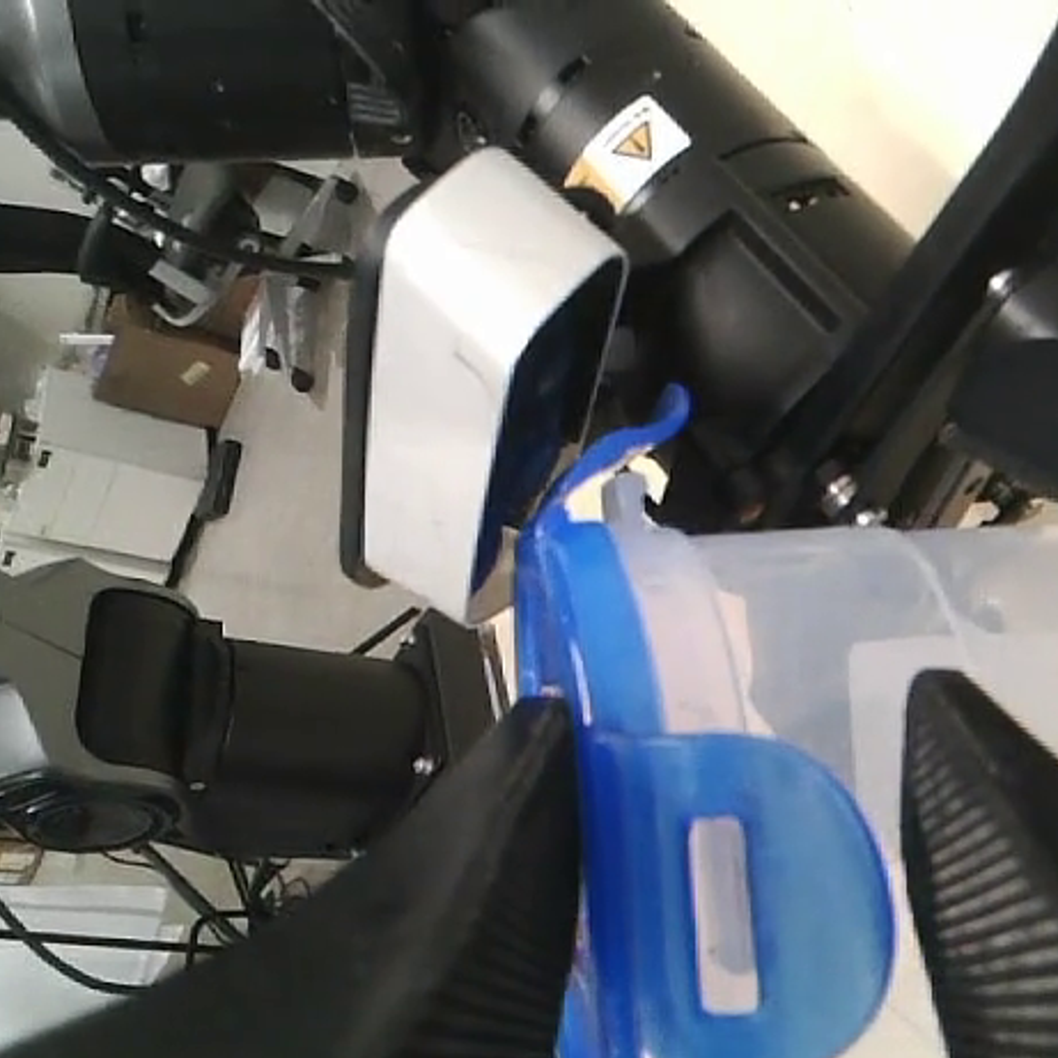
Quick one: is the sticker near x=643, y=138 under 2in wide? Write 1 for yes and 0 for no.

1

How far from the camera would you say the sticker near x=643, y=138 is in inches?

Roughly 10in from the viewpoint.

